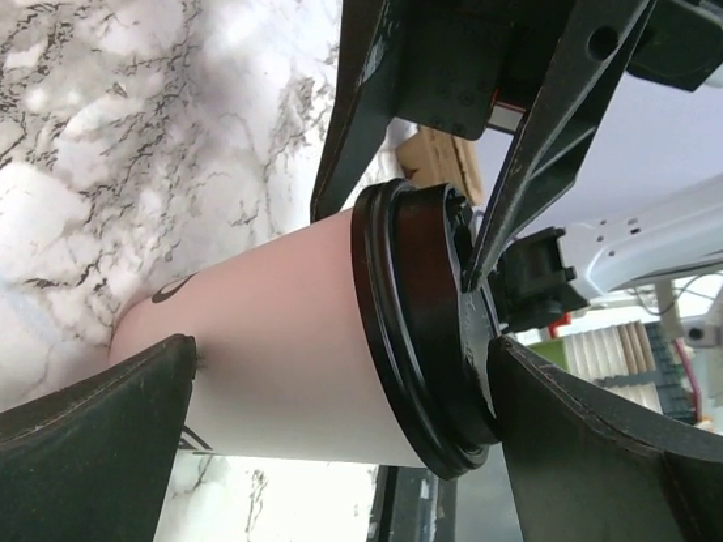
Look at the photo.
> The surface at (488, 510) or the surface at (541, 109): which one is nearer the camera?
the surface at (541, 109)
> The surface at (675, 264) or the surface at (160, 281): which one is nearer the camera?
the surface at (160, 281)
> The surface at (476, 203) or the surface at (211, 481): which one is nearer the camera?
the surface at (211, 481)
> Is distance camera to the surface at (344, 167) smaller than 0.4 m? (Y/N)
Y
